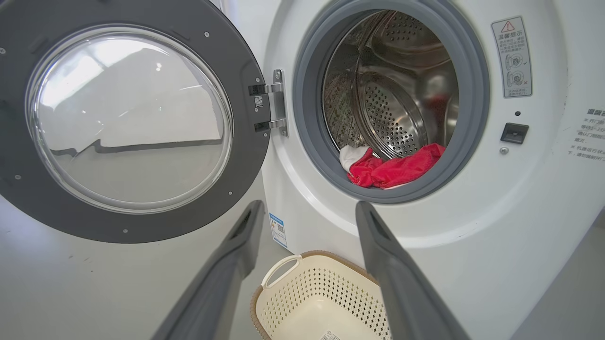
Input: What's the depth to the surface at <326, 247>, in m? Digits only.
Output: 0.58
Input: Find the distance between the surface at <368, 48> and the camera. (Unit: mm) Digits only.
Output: 687
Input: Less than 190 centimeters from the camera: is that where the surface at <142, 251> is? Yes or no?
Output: Yes
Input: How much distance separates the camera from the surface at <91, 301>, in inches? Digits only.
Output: 26
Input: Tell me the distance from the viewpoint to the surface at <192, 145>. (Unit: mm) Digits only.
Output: 445
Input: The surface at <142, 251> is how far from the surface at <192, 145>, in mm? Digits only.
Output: 617
